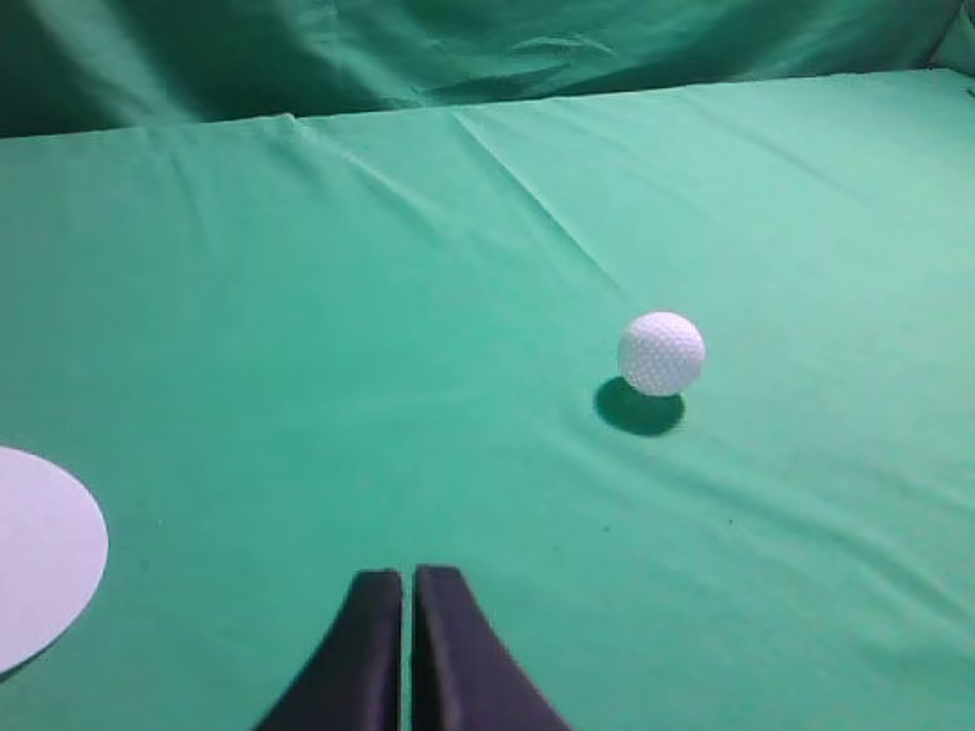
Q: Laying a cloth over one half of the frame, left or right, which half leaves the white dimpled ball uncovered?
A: left
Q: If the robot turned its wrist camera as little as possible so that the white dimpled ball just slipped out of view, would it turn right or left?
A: left
